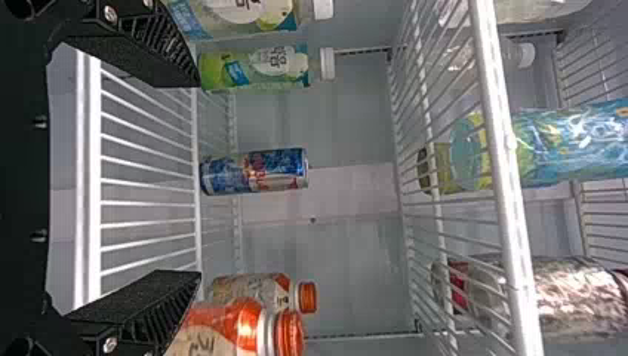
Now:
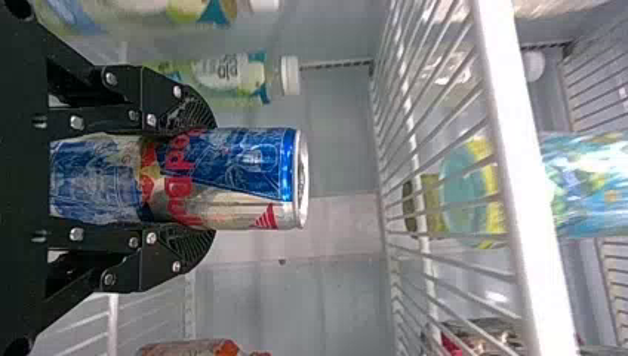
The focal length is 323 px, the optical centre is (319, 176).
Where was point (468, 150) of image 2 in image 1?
[470, 120]
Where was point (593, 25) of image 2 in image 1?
[582, 17]
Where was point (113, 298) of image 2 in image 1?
[198, 237]
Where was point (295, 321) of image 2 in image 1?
[325, 267]
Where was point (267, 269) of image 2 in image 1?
[301, 226]
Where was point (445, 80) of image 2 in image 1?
[456, 69]
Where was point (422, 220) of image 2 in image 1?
[434, 176]
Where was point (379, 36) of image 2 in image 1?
[398, 29]
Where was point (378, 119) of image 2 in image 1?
[395, 99]
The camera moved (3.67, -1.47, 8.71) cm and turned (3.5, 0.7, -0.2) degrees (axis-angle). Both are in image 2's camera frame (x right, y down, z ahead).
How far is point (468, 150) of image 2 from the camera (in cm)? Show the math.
In image 1: (470, 120)
Lens distortion: small
Corrected for the turn = (470, 120) rotated by (-3.5, -0.7, 0.2) degrees = (464, 141)
Parallax in y = 141 − 150 = -9 px, too small to triangulate
Depth by eye ≈ 18.3 cm
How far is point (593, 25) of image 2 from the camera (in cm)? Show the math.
In image 1: (582, 17)
Lens distortion: small
Corrected for the turn = (582, 17) rotated by (-3.5, -0.7, 0.2) degrees = (569, 43)
Parallax in x = 569 − 593 = -24 px
Pixels from centre = 569 − 319 = 250 px
Depth = (focal length × move right − pixels from centre × move ahead) / parallax = (323 × 3.67 − 250 × 8.71) / (-24) = (1185.41 − 2177.5) / (-24) = -992.09 / (-24) = 41.3 cm
